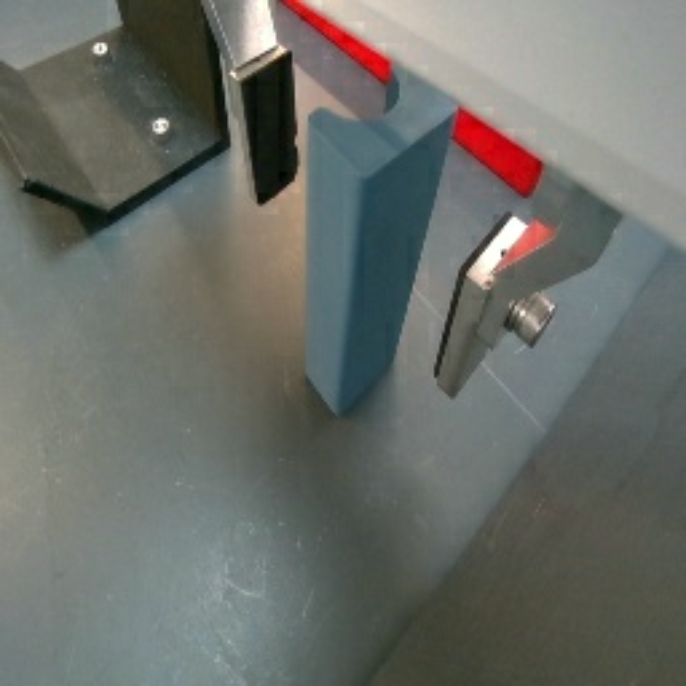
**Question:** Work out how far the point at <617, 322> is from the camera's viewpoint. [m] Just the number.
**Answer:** 0.216

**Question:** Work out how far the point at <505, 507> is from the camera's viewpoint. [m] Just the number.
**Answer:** 0.161

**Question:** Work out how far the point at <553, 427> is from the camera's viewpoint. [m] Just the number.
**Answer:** 0.178

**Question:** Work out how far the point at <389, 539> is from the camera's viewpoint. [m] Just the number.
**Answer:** 0.164

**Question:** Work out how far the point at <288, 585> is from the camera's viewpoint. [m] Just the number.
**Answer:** 0.155

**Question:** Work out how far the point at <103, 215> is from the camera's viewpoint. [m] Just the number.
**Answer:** 0.222

